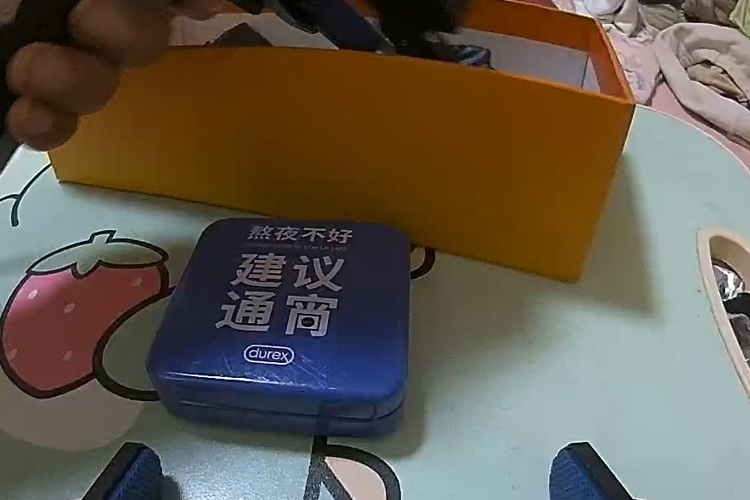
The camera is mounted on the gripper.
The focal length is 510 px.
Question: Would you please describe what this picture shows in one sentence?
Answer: A blue Durex tin with Chinese writing on its lid sits in front of an open orange box on a pale green table decorated with cartoon drawings, while a hand holds a dark object at the upper left.

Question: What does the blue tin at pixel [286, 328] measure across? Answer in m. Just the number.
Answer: 0.064

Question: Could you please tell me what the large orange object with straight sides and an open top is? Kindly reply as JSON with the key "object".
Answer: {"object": "box"}

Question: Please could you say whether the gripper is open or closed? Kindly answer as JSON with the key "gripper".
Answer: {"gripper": "open"}

